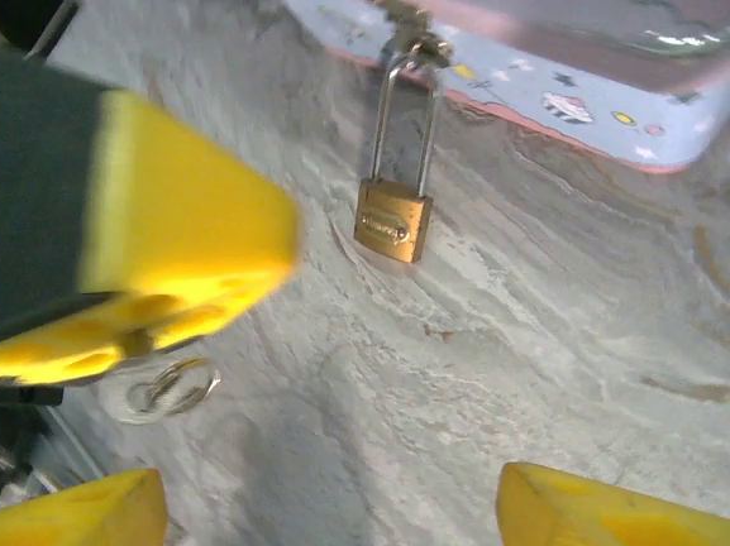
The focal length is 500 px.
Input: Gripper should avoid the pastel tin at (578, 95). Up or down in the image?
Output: Down
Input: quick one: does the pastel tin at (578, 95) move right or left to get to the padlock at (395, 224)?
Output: Left
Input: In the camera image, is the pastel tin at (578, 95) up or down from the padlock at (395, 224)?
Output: Up
